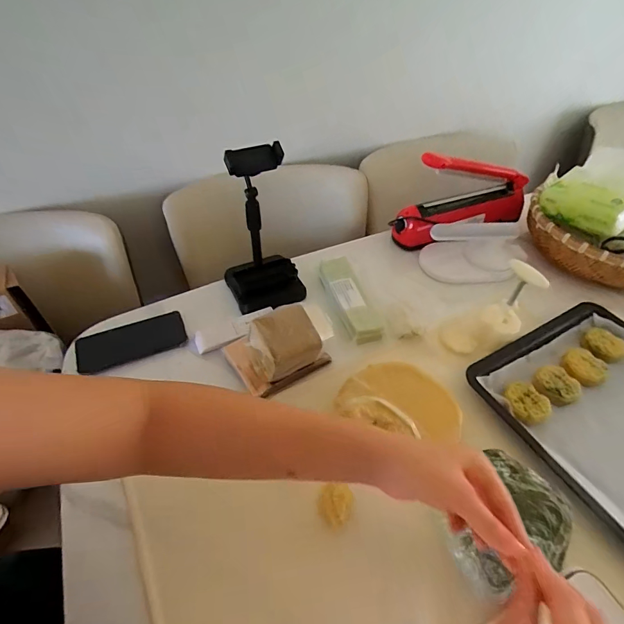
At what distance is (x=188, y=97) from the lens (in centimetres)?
46.6

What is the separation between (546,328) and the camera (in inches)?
24.46

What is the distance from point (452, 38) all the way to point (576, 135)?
0.571 m

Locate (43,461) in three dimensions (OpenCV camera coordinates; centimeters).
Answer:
(-20.9, 11.6, 29.5)

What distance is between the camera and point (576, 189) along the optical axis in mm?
667

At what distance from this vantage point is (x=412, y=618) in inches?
15.00

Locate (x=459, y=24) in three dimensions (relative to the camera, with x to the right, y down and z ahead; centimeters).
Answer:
(33.6, -65.7, 86.5)

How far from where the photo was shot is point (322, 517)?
430 mm

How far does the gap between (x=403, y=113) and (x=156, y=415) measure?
1.205 metres

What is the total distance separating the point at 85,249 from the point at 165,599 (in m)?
0.606

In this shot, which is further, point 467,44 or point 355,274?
point 467,44

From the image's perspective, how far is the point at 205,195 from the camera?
0.751 metres

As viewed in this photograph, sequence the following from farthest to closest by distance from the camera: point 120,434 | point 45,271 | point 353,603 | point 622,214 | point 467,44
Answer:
point 467,44, point 45,271, point 622,214, point 353,603, point 120,434

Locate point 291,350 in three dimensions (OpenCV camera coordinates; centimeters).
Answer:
(-2.6, 5.0, 49.3)

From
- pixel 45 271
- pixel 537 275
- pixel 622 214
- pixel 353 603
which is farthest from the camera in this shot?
pixel 45 271

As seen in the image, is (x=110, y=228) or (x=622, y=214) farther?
(x=110, y=228)

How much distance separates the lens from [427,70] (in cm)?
100.7

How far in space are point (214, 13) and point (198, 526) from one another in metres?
0.557

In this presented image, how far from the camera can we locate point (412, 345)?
2.010 ft

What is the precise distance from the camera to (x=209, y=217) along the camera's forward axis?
2.554 feet

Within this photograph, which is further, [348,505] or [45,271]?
[45,271]

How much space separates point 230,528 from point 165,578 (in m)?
0.077

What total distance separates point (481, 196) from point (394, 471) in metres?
0.675
